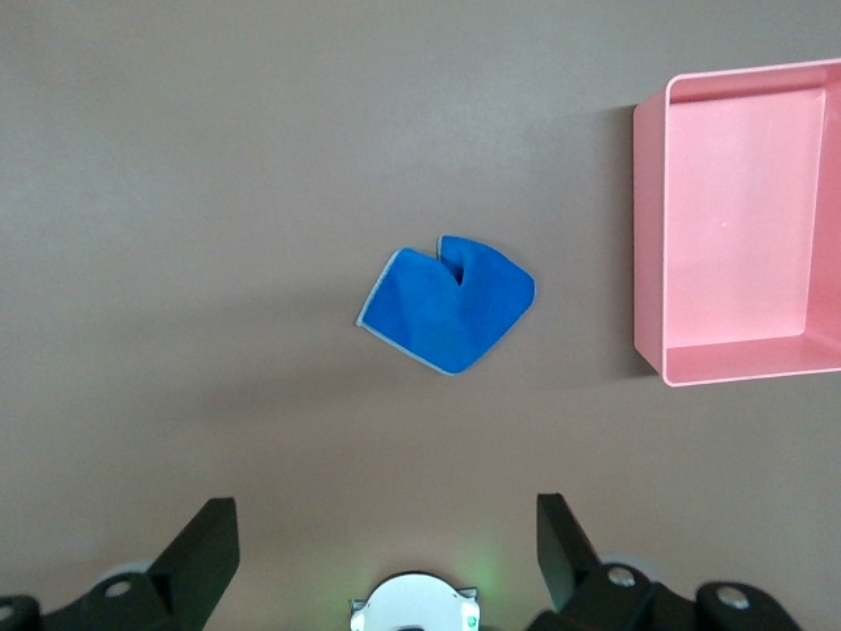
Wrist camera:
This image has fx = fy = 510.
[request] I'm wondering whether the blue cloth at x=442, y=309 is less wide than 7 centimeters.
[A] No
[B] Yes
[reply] A
